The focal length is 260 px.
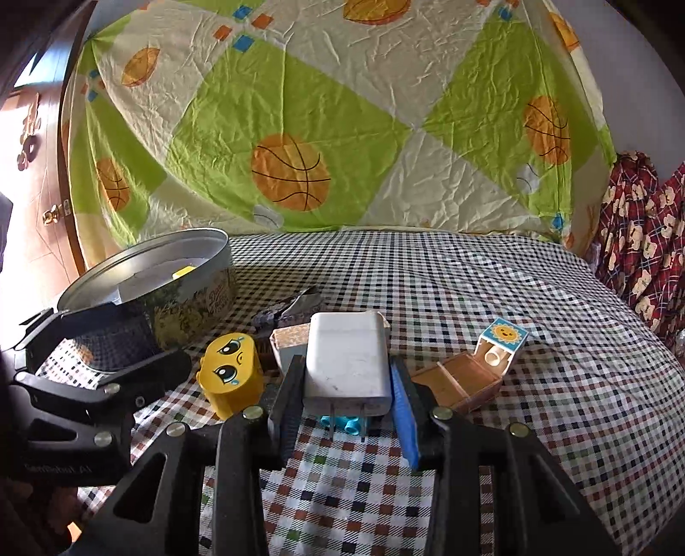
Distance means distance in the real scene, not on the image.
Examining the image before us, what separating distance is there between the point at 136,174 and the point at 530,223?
93.7cm

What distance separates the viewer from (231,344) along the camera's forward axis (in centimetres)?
18.1

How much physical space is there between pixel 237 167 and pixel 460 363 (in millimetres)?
512

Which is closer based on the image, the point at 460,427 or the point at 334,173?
the point at 460,427

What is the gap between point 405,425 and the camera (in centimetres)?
7.8

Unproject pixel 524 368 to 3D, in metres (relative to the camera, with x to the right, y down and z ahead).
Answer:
(0.152, 0.063, 0.179)

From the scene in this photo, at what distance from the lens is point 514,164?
40.6 centimetres

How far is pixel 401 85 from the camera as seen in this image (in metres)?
0.362

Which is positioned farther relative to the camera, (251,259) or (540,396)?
(251,259)

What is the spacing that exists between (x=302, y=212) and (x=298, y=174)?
80 mm

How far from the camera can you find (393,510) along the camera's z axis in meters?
0.100

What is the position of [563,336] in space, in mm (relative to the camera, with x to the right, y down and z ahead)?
(230, 45, 205)

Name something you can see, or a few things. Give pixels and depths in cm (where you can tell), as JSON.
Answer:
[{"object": "blue block", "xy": [342, 421]}, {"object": "checked cloth", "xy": [492, 299], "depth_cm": 28.0}, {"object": "white charger", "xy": [348, 363], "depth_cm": 11.0}]

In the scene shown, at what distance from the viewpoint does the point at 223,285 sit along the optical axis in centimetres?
26.6

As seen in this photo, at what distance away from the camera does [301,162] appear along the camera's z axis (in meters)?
0.448

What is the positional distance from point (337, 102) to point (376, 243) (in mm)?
278

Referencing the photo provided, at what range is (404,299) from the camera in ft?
0.951
